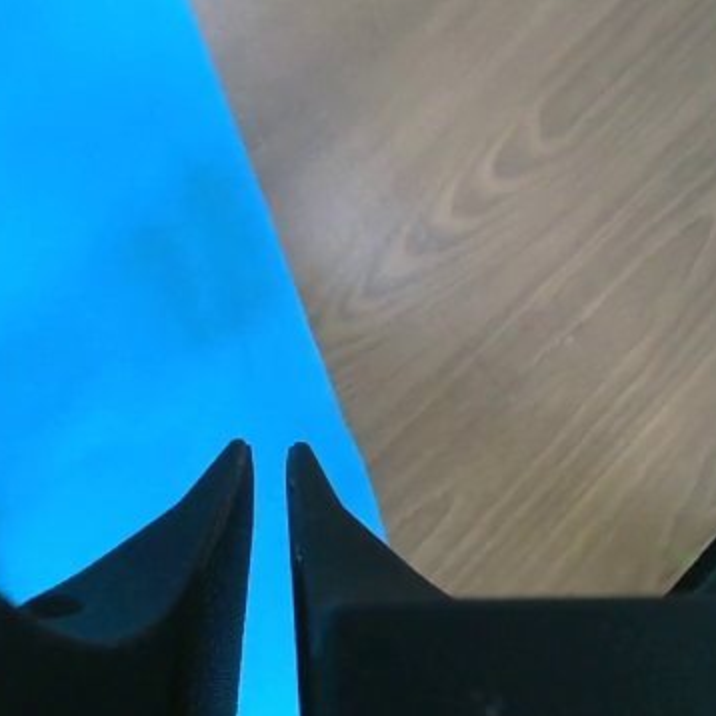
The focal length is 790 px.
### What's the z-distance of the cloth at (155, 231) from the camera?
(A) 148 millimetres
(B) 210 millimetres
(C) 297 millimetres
B

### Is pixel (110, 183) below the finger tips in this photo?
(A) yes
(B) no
B

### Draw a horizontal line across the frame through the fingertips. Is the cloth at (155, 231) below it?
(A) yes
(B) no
B

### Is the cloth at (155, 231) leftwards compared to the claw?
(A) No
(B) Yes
B

